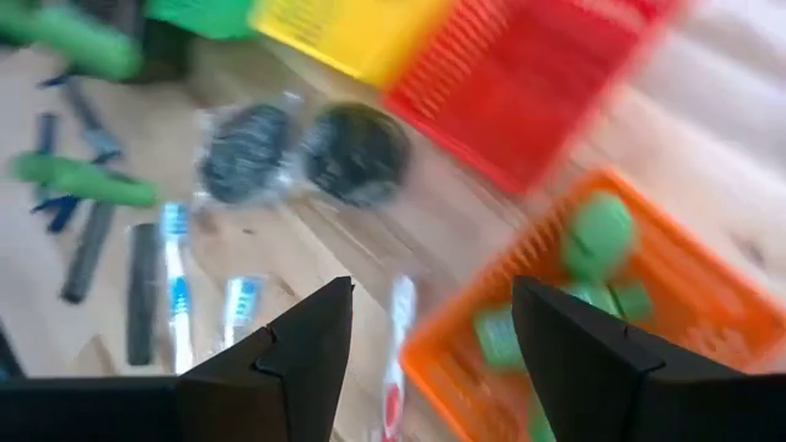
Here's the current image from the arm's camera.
Q1. The orange basket at pixel (716, 318) — left of the gripper or not?
A1. No

Q2. Along the gripper's pointing direction, how far is the fingertip plane from the orange basket at pixel (716, 318) (millimetres)?
A2. Approx. 83 mm

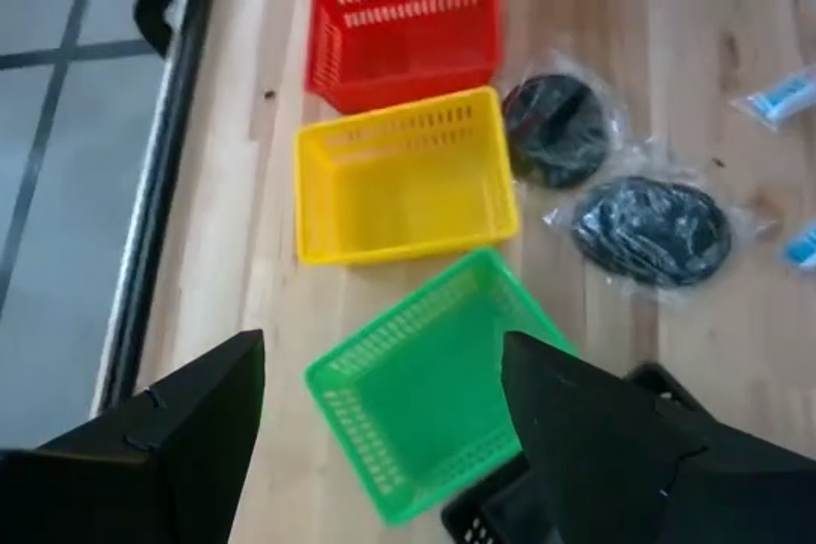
Q3. The black basket at pixel (496, 514) — left of the gripper or not?
A3. No

Q4. Along the gripper's pointing direction, how far is the fingertip plane from the red basket at pixel (399, 52) (millimetres)?
A4. Approx. 384 mm

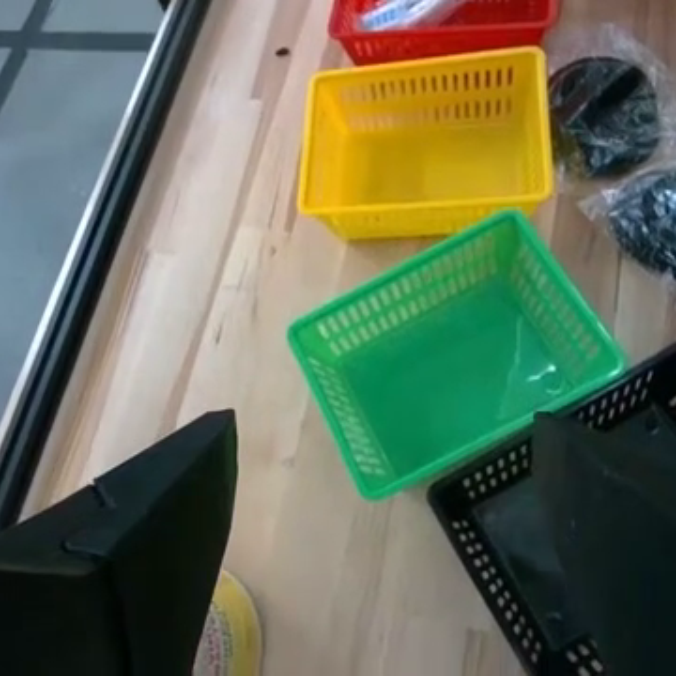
Q5. The green basket at pixel (466, 344) — left of the gripper or not?
A5. No

Q6. Along the gripper's pointing direction, how far is the fingertip plane from the black basket at pixel (675, 400) (millimetres)?
A6. Approx. 202 mm

